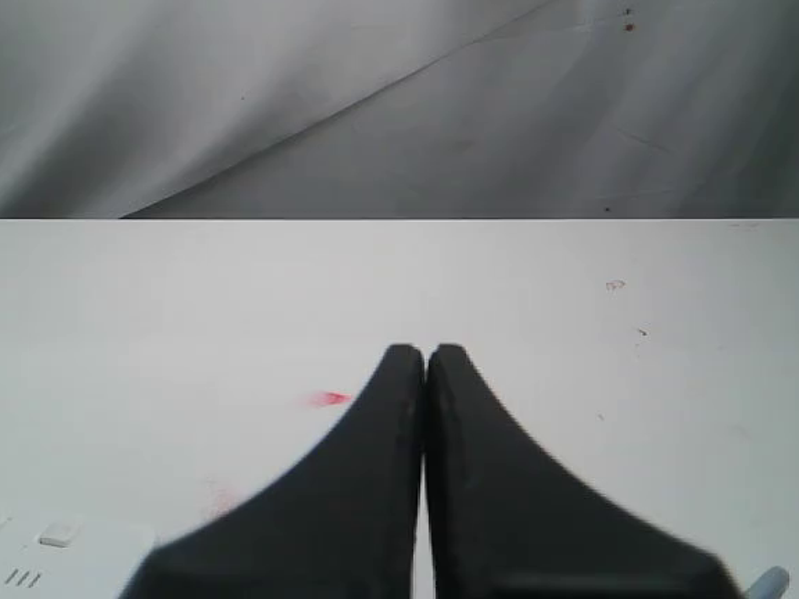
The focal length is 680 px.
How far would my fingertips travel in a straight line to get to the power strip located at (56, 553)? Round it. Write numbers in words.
Twenty-seven centimetres
